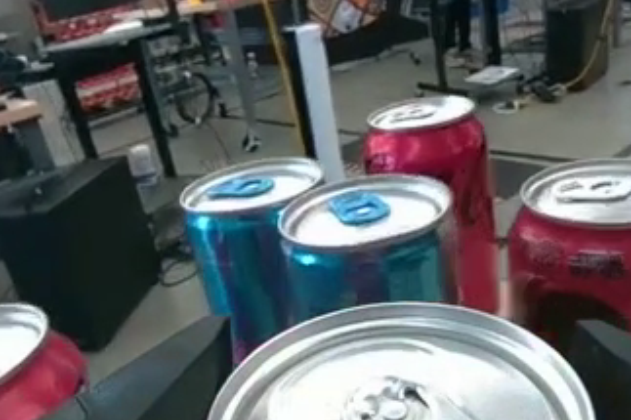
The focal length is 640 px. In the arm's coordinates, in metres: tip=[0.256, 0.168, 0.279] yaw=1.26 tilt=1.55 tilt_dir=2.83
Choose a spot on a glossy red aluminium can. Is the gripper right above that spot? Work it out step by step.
Glossy red aluminium can: pixel (616, 229)
Going straight down, the gripper lands at: (404, 346)
Error right in the image ≈ 0.065 m
Error up in the image ≈ 0.075 m
Image right, in the arm's axes = (cos(yaw), sin(yaw)) = (cos(1.26), sin(1.26)) = (0.306, 0.952)
Image up, in the arm's axes = (-sin(yaw), cos(yaw)) = (-0.952, 0.306)
Move = error right * image right + error up * image up = 0.065 * (0.306, 0.952) + 0.075 * (-0.952, 0.306) = (-0.052, 0.085) m
New position = tip + move = (0.256, 0.168) + (-0.052, 0.085) = (0.204, 0.253) m
Distance to move = sqrt((-0.052)^2 + 0.085^2) = 0.100 m
Lined up (within 0.02 m)? 0.100 >= 0.02, so no
